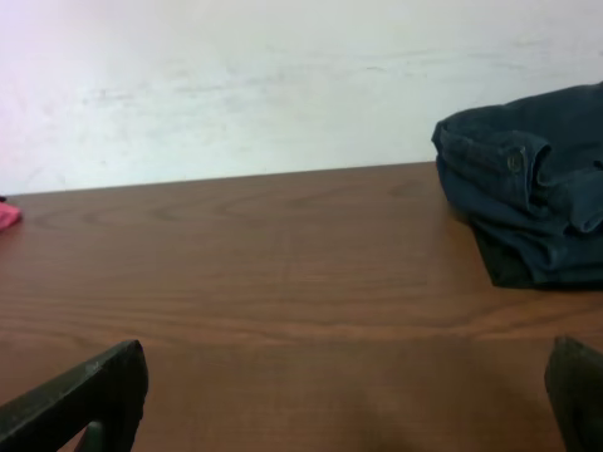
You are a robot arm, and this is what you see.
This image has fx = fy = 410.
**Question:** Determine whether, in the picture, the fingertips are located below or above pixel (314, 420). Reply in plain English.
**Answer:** The fingertips appear above pixel (314, 420) in the picture.

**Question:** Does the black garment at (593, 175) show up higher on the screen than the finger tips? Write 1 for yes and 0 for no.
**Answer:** 1.

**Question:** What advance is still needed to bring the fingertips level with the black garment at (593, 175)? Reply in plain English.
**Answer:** I'd say 0.215m.

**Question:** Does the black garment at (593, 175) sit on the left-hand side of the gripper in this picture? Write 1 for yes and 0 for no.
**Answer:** 0

